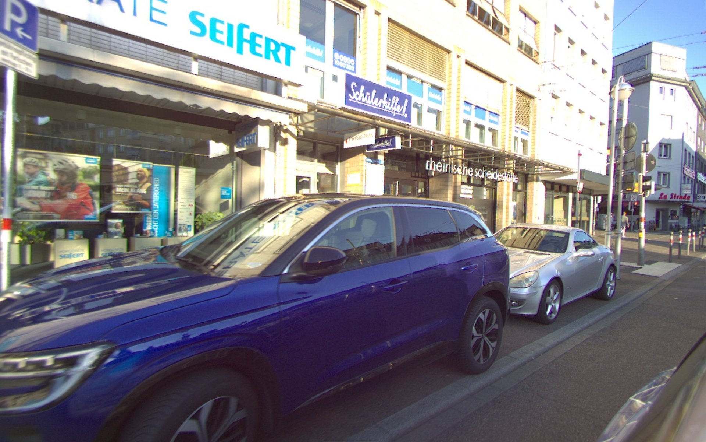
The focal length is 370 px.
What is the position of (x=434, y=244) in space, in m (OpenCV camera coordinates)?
(0.87, 0.27, 3.70)

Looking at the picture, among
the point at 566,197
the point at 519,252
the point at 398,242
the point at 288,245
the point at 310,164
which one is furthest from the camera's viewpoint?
the point at 566,197

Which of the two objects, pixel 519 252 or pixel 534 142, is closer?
pixel 519 252

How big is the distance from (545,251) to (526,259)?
602mm

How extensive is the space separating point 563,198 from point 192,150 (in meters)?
17.9

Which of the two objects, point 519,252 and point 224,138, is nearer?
point 519,252

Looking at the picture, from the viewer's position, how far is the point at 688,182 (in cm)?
4107

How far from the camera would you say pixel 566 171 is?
15.5 m

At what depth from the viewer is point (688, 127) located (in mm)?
41767

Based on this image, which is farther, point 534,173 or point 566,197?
point 566,197

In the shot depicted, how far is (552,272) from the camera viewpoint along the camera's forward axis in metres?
4.96

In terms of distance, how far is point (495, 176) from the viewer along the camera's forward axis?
13.5 meters

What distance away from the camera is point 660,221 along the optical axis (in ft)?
138

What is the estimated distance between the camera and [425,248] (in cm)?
383

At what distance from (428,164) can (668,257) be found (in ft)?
31.6

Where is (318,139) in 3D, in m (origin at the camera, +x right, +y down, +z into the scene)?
(-0.76, -1.92, 9.44)

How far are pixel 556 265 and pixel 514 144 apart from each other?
10.6 meters

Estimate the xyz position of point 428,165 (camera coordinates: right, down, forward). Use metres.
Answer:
(2.45, -1.51, 11.18)

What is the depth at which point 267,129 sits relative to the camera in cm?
624

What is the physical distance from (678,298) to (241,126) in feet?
28.3

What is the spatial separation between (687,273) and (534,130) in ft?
27.2

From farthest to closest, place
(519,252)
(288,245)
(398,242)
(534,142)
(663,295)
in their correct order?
(534,142) → (663,295) → (519,252) → (288,245) → (398,242)

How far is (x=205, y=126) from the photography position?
23.9ft
